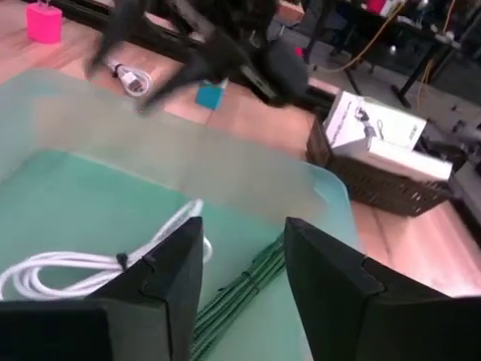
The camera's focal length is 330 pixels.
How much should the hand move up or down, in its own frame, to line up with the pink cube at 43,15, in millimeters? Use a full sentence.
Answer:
The gripper's vertical error to the pink cube at 43,15, expressed in its own frame, is 102 millimeters up.
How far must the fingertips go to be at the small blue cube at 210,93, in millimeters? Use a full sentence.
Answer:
The separation between the fingertips and the small blue cube at 210,93 measures 334 millimeters.
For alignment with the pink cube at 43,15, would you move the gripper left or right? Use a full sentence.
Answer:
The pink cube at 43,15 lies to the gripper's left.
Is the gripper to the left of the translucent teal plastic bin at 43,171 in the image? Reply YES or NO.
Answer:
NO.
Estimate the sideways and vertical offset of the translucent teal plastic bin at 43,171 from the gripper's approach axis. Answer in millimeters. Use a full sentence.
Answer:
The in-plane displacement from the gripper axis to the translucent teal plastic bin at 43,171 amounts to 149 millimeters left and 31 millimeters down.
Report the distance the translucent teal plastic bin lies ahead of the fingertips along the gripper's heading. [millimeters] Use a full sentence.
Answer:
The translucent teal plastic bin lies ahead of the gripper tips, along the gripper axis, by 147 millimeters.
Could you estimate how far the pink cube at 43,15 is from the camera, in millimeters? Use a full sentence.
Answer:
The pink cube at 43,15 lies at roughly 398 millimeters from the camera.
